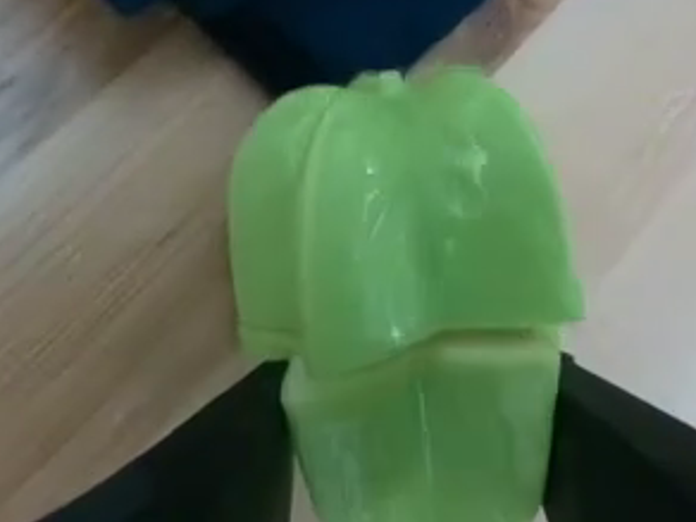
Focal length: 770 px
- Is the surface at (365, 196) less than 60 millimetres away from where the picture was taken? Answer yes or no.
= No.
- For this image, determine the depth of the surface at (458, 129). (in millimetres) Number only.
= 96
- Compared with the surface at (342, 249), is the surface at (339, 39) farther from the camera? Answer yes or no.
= Yes.
